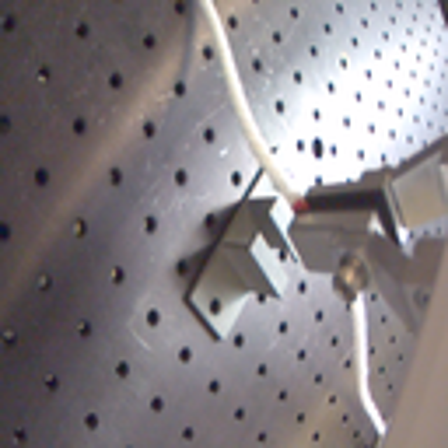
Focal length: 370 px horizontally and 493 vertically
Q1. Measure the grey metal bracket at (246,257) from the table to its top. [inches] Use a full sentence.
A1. The grey metal bracket at (246,257) stands 1 in high.

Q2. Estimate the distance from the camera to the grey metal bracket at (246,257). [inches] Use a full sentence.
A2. Along the camera's viewing axis, the grey metal bracket at (246,257) is 7 in out.

